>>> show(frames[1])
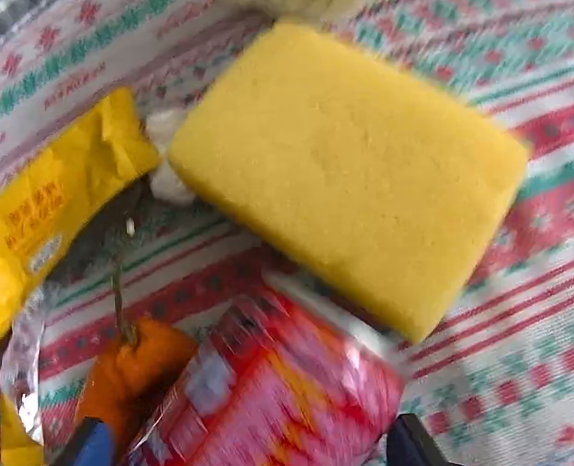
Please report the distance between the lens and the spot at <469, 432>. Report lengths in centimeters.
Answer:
around 11.4 cm
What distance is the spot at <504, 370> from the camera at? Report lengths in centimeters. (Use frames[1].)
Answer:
around 11.9 cm
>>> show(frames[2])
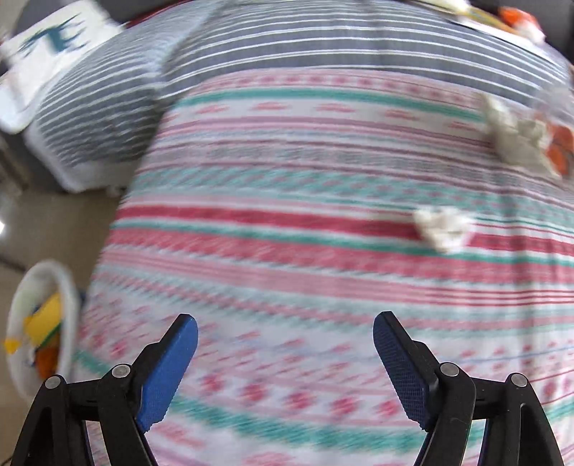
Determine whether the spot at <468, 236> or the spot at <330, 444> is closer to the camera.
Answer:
the spot at <330, 444>
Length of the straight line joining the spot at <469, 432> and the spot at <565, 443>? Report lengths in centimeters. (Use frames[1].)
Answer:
around 3.8 cm
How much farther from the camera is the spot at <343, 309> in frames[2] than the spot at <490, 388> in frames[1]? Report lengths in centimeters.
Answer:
4.6 cm
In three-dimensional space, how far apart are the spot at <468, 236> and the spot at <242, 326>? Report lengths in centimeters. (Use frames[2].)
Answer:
around 20.6 cm
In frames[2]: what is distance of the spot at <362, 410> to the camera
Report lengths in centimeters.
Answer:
around 12.7 cm
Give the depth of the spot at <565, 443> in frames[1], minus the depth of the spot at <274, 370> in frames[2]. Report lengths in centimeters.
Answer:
-4.4 cm
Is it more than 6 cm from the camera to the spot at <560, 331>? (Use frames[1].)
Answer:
yep
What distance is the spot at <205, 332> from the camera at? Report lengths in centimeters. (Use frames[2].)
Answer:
around 16.5 cm
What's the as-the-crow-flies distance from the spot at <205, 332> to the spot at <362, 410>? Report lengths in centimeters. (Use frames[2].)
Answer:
around 12.5 cm
